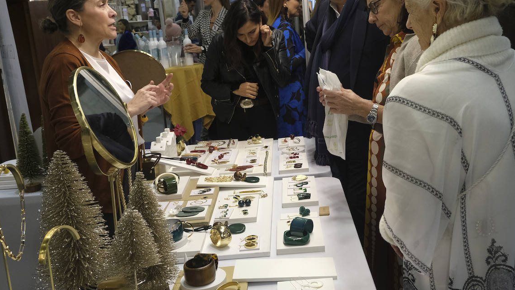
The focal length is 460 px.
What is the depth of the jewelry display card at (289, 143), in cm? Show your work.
Opposite edges: (278, 144), (304, 141)
Real size ≈ 15.9 cm
Size in pixels = √((304 - 278)² + (144 - 141)²) = 26 px
Distance = focal length · real size / size in pixels = 460 · 15.9 / 26 = 281.3 cm
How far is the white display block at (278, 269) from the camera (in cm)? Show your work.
Opposite edges: (233, 271), (335, 268)
Real size ≈ 30.8 cm
Size in pixels = √((335 - 233)² + (271 - 268)²) = 102 px
Distance = focal length · real size / size in pixels = 460 · 30.8 / 102 = 138.9 cm
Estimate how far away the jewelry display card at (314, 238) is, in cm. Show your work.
Opposite edges: (276, 236), (324, 236)
Real size ≈ 15.7 cm
Size in pixels = 324 - 276 = 48 px
Distance = focal length · real size / size in pixels = 460 · 15.7 / 48 = 150.5 cm
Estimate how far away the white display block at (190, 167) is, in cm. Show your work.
Opposite edges: (159, 160), (213, 171)
Real size ≈ 28.0 cm
Size in pixels = √((213 - 159)² + (171 - 160)²) = 55 px
Distance = focal length · real size / size in pixels = 460 · 28.0 / 55 = 234.2 cm
